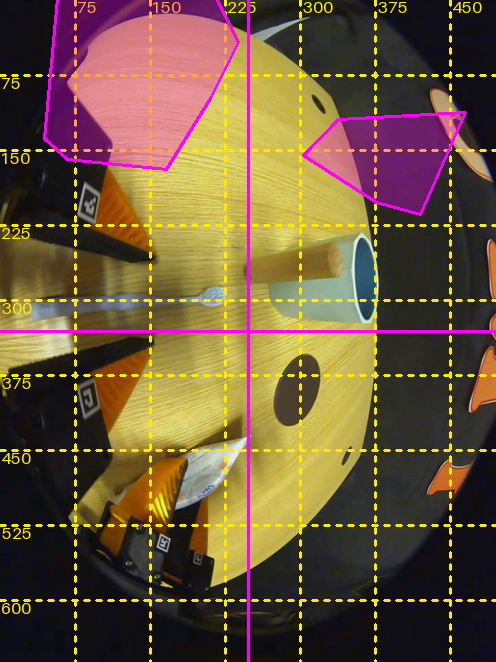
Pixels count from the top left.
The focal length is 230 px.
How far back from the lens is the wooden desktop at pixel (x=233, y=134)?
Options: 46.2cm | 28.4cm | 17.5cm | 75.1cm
17.5cm
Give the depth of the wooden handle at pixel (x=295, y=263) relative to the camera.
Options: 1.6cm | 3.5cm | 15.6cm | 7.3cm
15.6cm
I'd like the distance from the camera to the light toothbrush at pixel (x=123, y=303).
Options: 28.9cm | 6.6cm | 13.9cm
13.9cm
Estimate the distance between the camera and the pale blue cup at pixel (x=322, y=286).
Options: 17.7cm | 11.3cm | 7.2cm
17.7cm
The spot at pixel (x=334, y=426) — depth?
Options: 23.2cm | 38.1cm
38.1cm
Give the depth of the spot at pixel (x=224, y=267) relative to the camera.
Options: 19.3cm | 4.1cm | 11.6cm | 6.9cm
19.3cm
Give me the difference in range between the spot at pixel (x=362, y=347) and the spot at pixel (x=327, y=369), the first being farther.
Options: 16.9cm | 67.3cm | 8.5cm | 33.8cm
8.5cm
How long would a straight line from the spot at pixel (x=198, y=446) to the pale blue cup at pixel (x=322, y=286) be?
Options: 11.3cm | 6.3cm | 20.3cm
20.3cm
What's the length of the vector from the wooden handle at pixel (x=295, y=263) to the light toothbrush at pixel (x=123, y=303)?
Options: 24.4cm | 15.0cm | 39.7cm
15.0cm
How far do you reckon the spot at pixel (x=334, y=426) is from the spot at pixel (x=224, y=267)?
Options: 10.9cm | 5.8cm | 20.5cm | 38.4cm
38.4cm
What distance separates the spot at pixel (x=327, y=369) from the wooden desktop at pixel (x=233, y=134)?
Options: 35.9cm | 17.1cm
35.9cm
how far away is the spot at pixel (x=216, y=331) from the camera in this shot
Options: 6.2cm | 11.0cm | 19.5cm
19.5cm
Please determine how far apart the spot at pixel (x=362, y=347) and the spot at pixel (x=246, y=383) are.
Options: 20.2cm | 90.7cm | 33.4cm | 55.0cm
33.4cm
